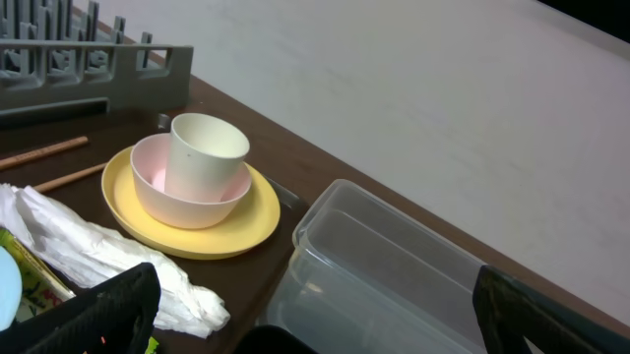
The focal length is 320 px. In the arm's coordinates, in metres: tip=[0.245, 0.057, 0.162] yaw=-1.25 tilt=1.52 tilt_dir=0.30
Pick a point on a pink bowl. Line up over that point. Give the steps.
Pink bowl: pixel (185, 212)
Where the gripper would land: below the picture
Gap right in the picture ≈ -0.074 m
Gap up in the picture ≈ 0.173 m
Picture right, in the arm's axes = (cos(yaw), sin(yaw)) = (cos(-1.25), sin(-1.25)) = (0.315, -0.949)
Picture up, in the arm's axes = (-sin(yaw), cos(yaw)) = (0.949, 0.315)
Move = gap right · picture right + gap up · picture up = -0.074 · (0.315, -0.949) + 0.173 · (0.949, 0.315) = (0.141, 0.125) m
New position = tip + move = (0.245, 0.057) + (0.141, 0.125) = (0.386, 0.182) m
Distance to move = √(0.141² + 0.125²) = 0.188 m
Lined up already (within 0.02 m)? 0.188 ≥ 0.02, so no
